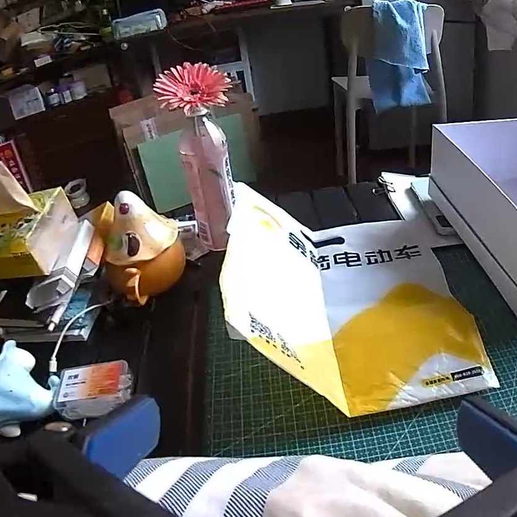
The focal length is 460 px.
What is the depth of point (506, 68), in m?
1.556
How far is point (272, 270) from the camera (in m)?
0.480
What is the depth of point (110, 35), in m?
1.577
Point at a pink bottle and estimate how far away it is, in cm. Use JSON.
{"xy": [203, 147], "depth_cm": 55.4}
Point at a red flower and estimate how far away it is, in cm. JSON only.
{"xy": [186, 88], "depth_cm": 52.8}
